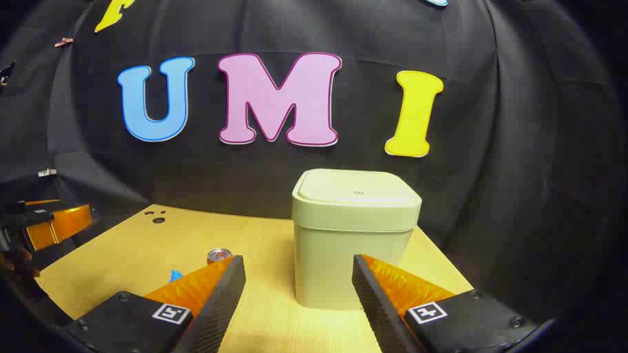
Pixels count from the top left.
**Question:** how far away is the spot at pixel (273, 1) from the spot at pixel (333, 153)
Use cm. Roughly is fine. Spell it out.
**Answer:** fifty-six centimetres

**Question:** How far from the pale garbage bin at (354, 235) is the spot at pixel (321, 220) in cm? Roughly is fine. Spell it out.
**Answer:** five centimetres

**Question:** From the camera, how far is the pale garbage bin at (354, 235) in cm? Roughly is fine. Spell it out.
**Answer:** thirty-one centimetres

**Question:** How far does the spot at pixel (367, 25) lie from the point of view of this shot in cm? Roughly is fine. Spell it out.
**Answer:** forty-eight centimetres

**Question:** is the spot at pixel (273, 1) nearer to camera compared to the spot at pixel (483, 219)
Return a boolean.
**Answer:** true

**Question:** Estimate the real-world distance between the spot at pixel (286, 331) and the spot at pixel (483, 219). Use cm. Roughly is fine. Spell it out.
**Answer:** seventy-seven centimetres

